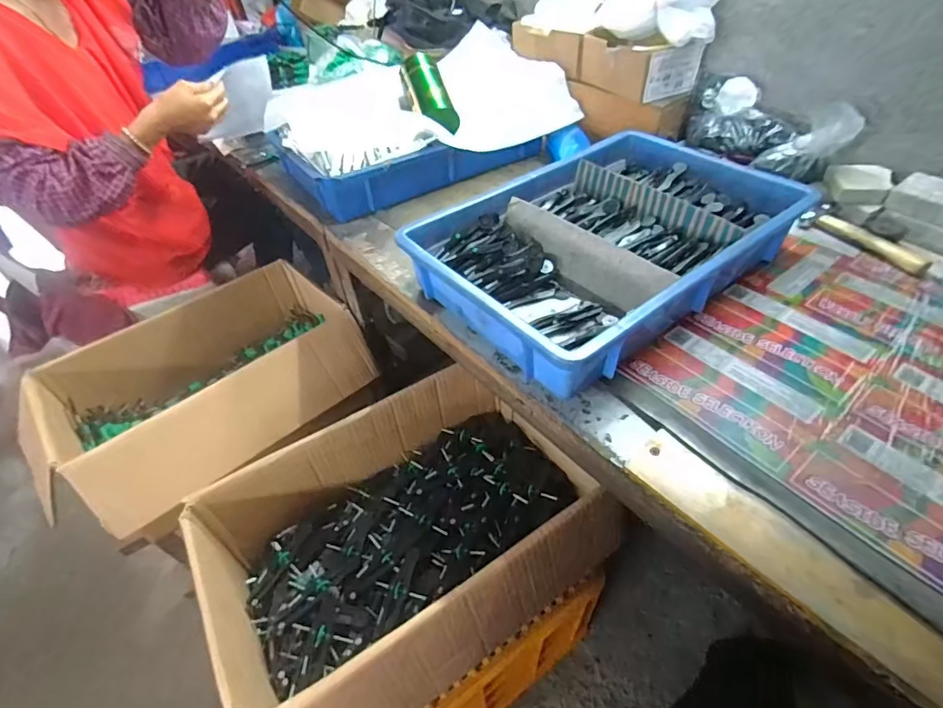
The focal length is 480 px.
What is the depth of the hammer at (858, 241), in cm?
63.4
